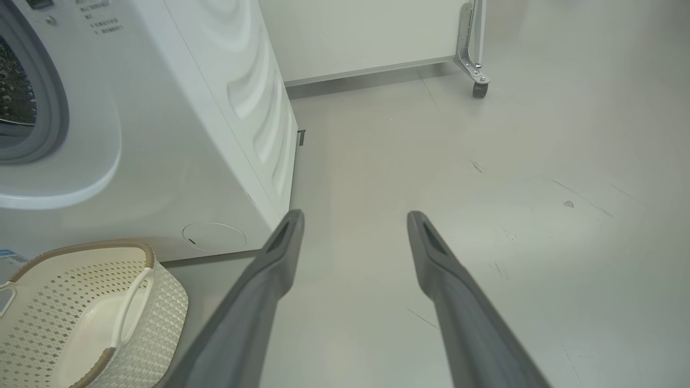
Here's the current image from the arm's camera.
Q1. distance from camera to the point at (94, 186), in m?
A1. 0.364 metres

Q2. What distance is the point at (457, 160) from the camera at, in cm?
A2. 63.5 centimetres

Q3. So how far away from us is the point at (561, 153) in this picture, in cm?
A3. 60.3 centimetres

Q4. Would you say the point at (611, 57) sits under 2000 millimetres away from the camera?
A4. yes

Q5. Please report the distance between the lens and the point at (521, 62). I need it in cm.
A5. 91.6 centimetres

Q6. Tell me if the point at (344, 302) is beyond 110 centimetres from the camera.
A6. no

